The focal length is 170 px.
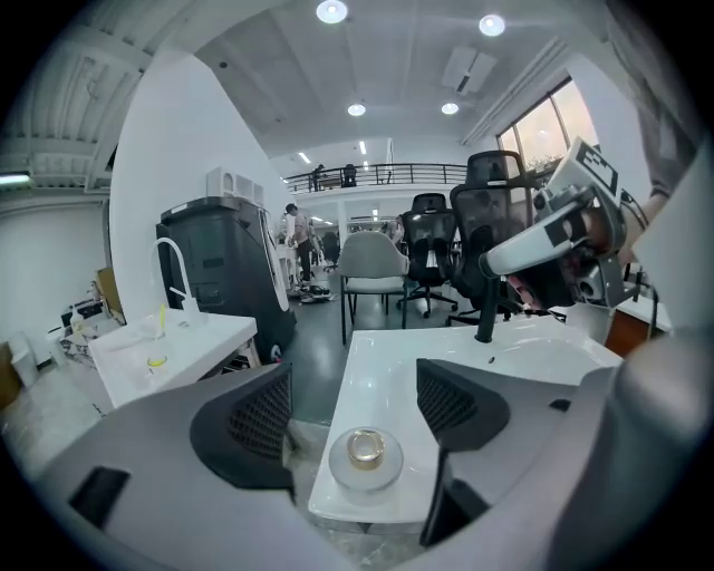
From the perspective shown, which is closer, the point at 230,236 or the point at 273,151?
the point at 230,236

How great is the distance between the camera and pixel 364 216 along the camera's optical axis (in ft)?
19.15

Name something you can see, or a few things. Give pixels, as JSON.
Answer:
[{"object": "sink counter", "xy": [446, 358]}, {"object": "bottle", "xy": [365, 452]}]

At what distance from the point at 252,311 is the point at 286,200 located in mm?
3688

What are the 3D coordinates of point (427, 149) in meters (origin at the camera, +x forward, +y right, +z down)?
(4.840, 2.555, -4.721)

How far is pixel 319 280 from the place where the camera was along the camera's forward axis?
11.434 ft

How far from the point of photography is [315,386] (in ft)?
2.69

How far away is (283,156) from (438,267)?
22.975 feet

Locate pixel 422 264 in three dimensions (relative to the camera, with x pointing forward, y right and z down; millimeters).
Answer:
(1540, 629, -162)

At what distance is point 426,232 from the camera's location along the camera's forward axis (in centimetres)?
146.8

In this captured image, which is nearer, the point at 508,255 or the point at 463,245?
the point at 508,255

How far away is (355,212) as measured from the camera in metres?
5.78

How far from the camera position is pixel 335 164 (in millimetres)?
5492

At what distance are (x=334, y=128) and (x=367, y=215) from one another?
10.907ft

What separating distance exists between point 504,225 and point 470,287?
1.285ft

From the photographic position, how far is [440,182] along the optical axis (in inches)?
204.09

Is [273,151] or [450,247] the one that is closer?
[450,247]

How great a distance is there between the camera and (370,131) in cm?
461.4
